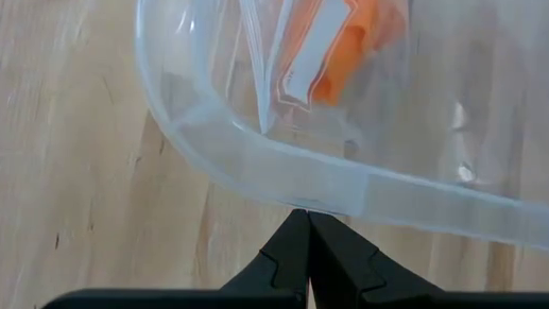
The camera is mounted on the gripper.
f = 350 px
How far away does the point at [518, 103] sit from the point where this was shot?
About 11.9 inches

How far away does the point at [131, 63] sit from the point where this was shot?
About 8.0 inches

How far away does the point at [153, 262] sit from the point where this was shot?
About 7.7 inches

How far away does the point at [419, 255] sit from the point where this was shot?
About 10.0 inches

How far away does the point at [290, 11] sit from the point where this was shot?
About 9.0 inches

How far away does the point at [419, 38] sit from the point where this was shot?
About 10.8 inches

